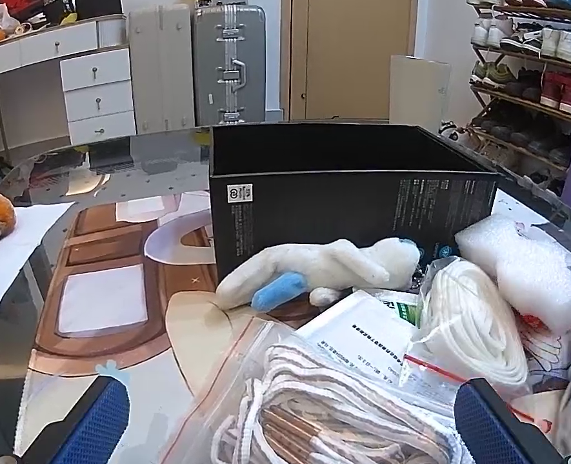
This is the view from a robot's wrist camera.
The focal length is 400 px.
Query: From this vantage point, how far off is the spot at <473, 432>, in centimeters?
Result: 8.9 cm
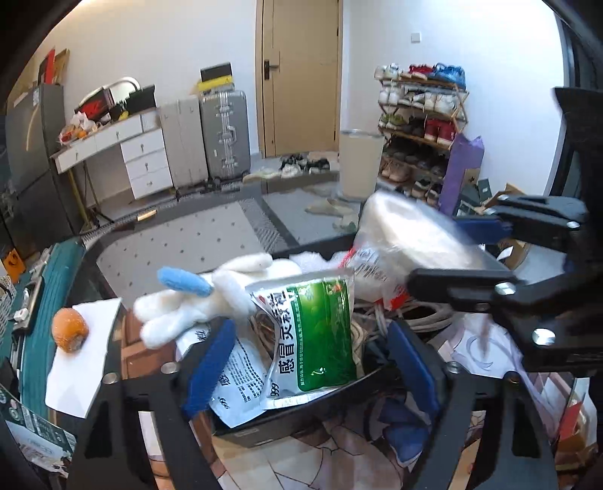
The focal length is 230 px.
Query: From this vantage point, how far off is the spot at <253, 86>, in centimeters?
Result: 167.4 cm
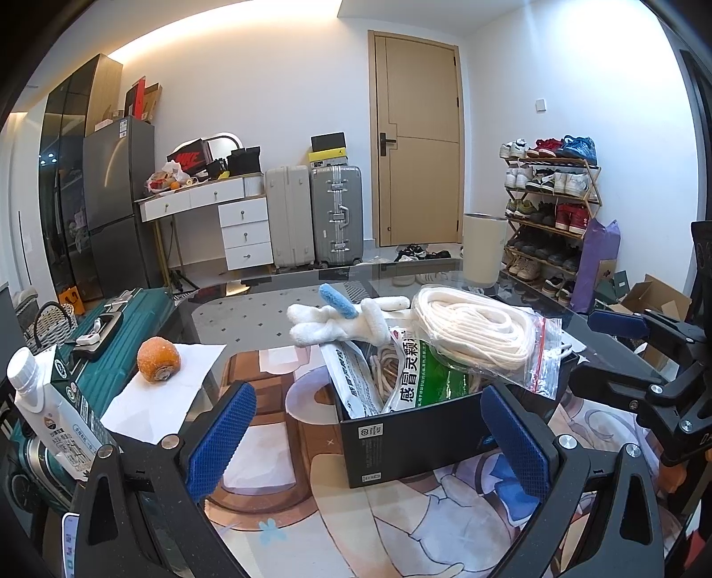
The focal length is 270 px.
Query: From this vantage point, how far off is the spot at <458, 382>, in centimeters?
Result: 17.6 cm
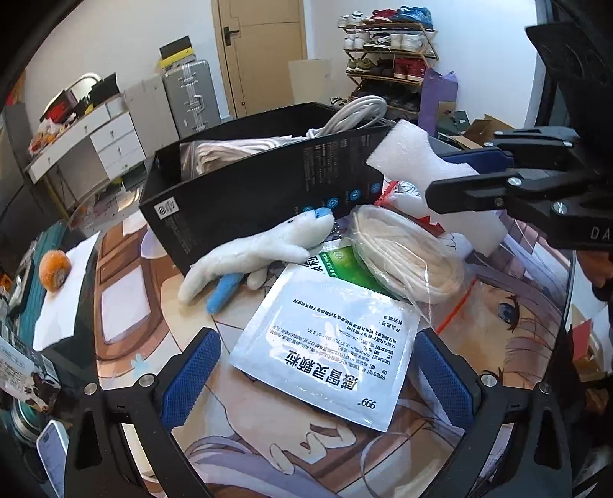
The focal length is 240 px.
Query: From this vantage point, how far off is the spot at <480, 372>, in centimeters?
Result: 10.3 cm
